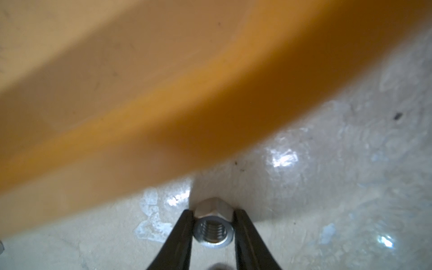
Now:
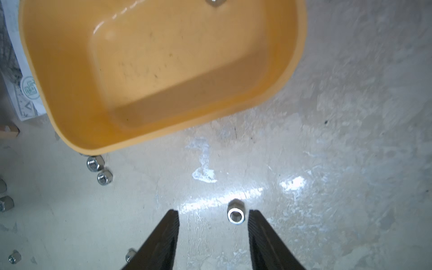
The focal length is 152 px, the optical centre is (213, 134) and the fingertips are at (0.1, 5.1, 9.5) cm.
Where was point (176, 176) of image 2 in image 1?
[109, 237]
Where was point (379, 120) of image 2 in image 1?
out of view
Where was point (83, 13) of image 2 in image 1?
out of view
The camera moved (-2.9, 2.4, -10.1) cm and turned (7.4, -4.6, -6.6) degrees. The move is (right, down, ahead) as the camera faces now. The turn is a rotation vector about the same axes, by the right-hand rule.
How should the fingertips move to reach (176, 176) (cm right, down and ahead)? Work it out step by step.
Same point in image 1: (109, 237)
Lens distortion: small
Without the rotation = (109, 237) rotated by (-7.4, 4.6, 6.6) degrees = (105, 248)
Parallax in y = 248 - 176 = 72 px
Pixels from centre = 248 - 134 = 114 px
Depth = (focal length × move down - pixels from centre × move ahead) / parallax = (152 × 2.4 - 114 × (-10.1)) / 72 = (364.8 - (-1151.4)) / 72 = 1516.2 / 72 = 21.1 cm
Right of the camera ≈ -5.1 cm
Down from the camera ≈ 5.6 cm
From the fingertips = (right, down, depth) - fingertips = (-5.1, 5.6, 21.1) - (0.1, 5.1, 9.5) = (-5.2, 0.5, 11.6) cm
Between the fingers? no
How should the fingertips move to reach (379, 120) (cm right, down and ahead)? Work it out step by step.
Same point in image 1: out of view, so can't triangulate
Estimated depth ≈ 15.6 cm
Right of the camera ≈ 17.2 cm
Down from the camera ≈ -1.3 cm
From the fingertips = (right, down, depth) - fingertips = (17.2, -1.3, 15.6) - (0.1, 5.1, 9.5) = (17.1, -6.4, 6.1) cm
Between the fingers? no
